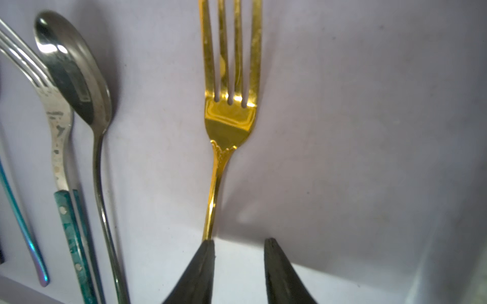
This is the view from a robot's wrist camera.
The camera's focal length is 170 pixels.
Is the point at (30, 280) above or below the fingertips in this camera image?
Below.
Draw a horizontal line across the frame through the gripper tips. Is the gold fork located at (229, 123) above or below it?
Above.
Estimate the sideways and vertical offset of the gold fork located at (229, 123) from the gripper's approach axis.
Left: 0.6 centimeters; up: 6.2 centimeters.
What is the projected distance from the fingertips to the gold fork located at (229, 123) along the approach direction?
1.8 centimeters.
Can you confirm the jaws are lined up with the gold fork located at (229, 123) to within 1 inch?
No.
